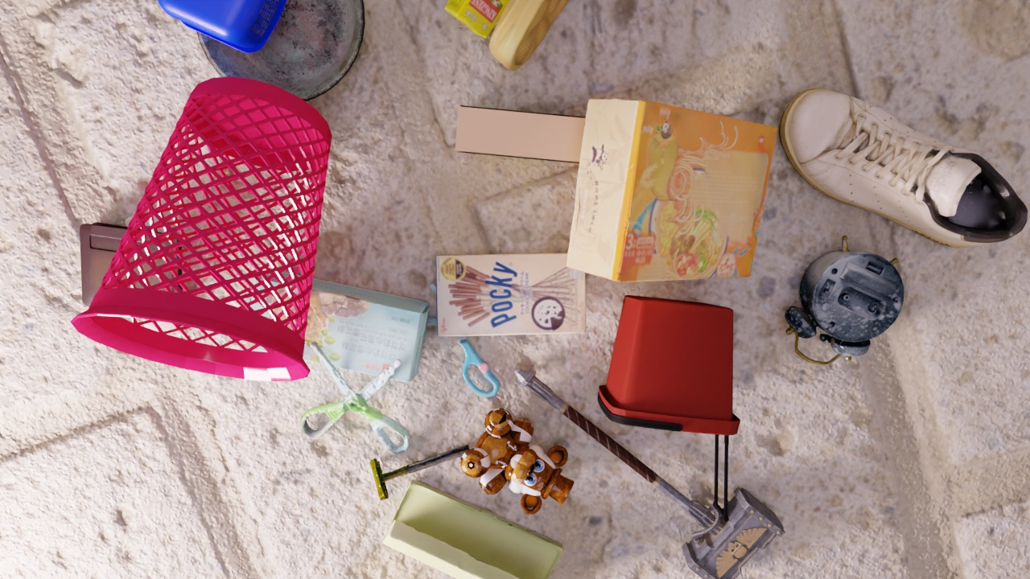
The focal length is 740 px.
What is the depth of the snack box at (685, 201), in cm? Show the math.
Opposite edges: (575, 189), (766, 189)
True span ~ 17.0 cm
Apparent span = 766 - 575 = 191 px
Distance = focal length * true span / apparent span = 740 * 17.0 / 191 = 65.9 cm
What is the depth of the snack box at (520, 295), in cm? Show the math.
Opposite edges: (437, 296), (585, 294)
True span ~ 15.0 cm
Apparent span = sqrt((585 - 437)**2 + (296 - 294)**2) = 148 px
Distance = focal length * true span / apparent span = 740 * 15.0 / 148 = 75.0 cm
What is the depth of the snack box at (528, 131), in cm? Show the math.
Opposite edges: (456, 128), (582, 140)
True span ~ 11.7 cm
Apparent span = sqrt((582 - 456)**2 + (140 - 128)**2) = 127 px
Distance = focal length * true span / apparent span = 740 * 11.7 / 127 = 68.2 cm
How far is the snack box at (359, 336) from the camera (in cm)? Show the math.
Opposite edges: (308, 317), (423, 341)
True span ~ 11.9 cm
Apparent span = sqrt((423 - 308)**2 + (341 - 317)**2) = 117 px
Distance = focal length * true span / apparent span = 740 * 11.9 / 117 = 75.3 cm
